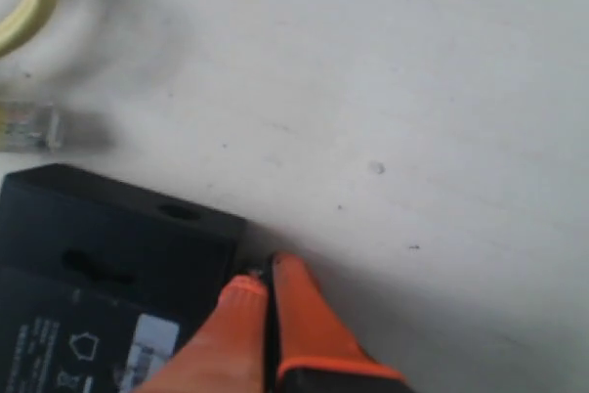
- the white barcode label left/right from fingers: 1.0in left
- depth to the white barcode label: 4.1in
